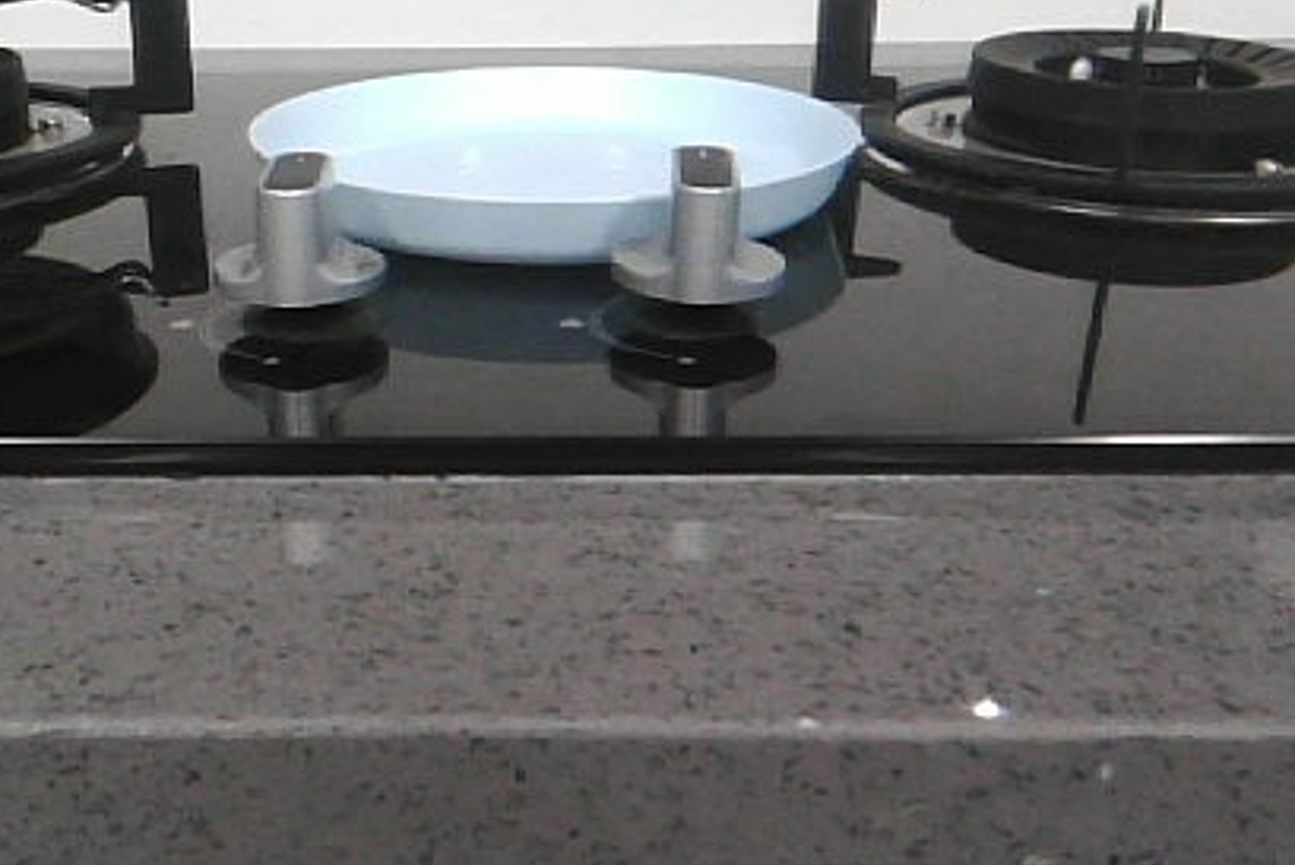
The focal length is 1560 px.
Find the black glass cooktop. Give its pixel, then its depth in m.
(907, 334), 0.835 m
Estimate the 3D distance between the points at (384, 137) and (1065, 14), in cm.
41.8
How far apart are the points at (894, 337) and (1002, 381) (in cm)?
6.8
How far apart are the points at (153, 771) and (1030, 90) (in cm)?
37.6
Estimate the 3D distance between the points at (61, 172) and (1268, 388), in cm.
66.7
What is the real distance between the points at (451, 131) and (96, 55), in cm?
31.5
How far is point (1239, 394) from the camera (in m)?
0.850
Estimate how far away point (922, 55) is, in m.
0.783
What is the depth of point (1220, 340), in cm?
83.5
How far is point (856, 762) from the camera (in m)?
0.234
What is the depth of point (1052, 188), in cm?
46.3
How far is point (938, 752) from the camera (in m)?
0.234
